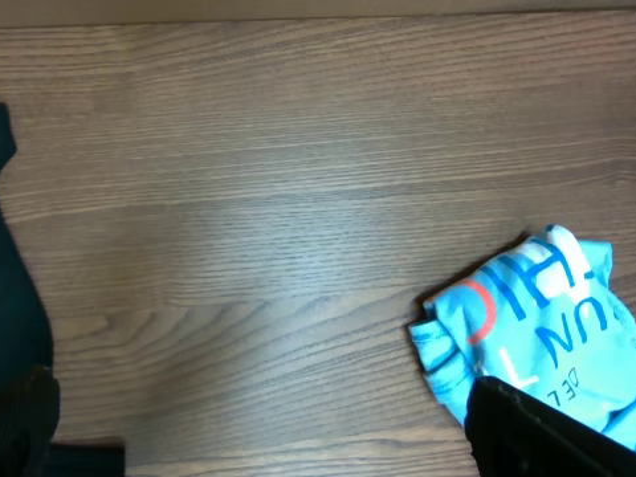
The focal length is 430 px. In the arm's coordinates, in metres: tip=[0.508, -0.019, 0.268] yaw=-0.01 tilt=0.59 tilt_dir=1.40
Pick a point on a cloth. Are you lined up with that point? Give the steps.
Cloth: pixel (530, 325)
Where the gripper would land: (229, 320)
Offset right in the image ≈ 0.235 m
Offset up in the image ≈ -0.002 m
Image right, in the arm's axes = (cos(yaw), sin(yaw)) = (cos(-0.01), sin(-0.01)) = (1.000, -0.010)
Image up, in the arm's axes = (-sin(yaw), cos(yaw)) = (0.010, 1.000)
Move = offset right × image right + offset up × image up = 0.235 × (1.000, -0.010) + (-0.002) × (0.010, 1.000) = (0.235, -0.004) m
Target = tip + move = (0.508, -0.019) + (0.235, -0.004) = (0.743, -0.023) m
Length of the move = √(0.235² + (-0.004)²) = 0.235 m
Lined up (within 0.02 m)? 0.235 ≥ 0.02, so no
